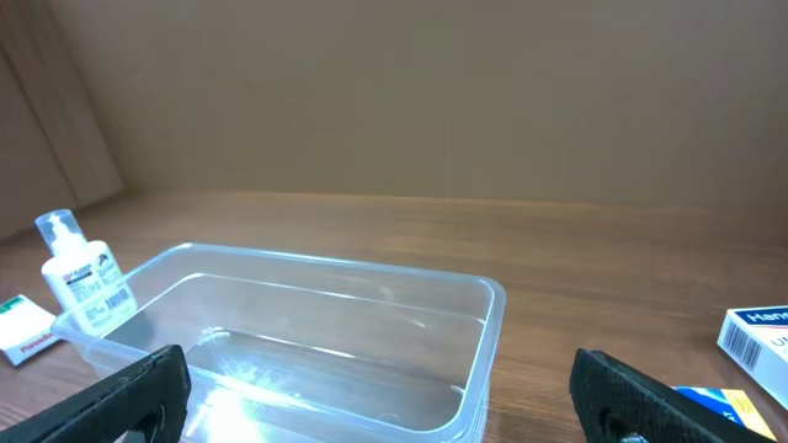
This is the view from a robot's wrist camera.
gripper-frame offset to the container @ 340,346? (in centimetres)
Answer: Using the gripper's own axes, the move from the fingertips to the container @ 340,346 is 4.7 cm to the left, 18.6 cm down and 21.2 cm forward.
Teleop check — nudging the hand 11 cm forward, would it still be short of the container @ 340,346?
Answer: yes
